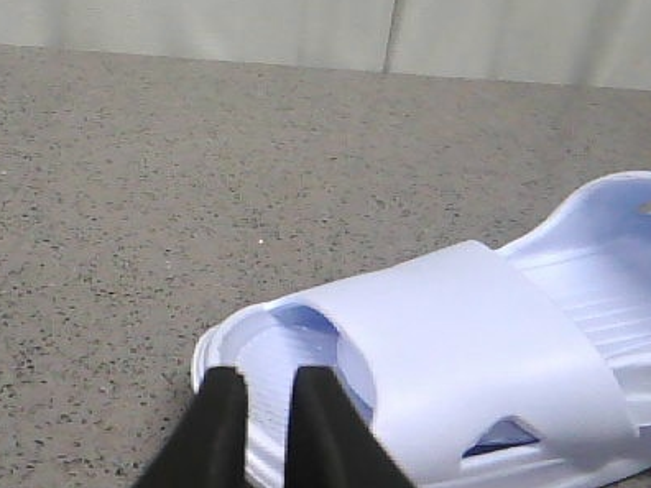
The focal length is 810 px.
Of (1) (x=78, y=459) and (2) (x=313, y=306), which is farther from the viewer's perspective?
(2) (x=313, y=306)

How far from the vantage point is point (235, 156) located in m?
0.47

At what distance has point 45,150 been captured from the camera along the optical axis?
1.426 ft

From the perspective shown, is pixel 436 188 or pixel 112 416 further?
pixel 436 188

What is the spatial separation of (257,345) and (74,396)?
68 millimetres

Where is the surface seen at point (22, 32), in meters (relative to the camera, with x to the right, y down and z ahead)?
(-0.212, -0.148, 0.549)

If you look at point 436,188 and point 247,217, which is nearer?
point 247,217

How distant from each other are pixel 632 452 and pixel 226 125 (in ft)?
1.01

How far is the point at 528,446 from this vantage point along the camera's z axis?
0.26m

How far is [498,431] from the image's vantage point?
25.9 centimetres

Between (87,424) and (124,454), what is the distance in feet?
0.06

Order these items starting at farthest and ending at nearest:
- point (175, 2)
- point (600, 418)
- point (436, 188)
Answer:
point (175, 2), point (436, 188), point (600, 418)

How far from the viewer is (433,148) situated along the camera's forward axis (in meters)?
0.54

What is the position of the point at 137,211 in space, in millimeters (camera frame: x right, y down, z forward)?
(-94, -16, 400)

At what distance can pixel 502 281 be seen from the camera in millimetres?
297

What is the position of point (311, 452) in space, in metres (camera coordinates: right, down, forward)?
(-0.002, 0.023, 0.091)

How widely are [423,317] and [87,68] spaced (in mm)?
360

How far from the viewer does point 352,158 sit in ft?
1.65

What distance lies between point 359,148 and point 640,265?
0.714 ft

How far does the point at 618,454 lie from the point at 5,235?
0.867ft

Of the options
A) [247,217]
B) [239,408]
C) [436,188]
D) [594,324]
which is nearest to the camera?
[239,408]

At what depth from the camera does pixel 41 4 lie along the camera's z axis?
1.784 ft

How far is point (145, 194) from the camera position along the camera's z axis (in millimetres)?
415
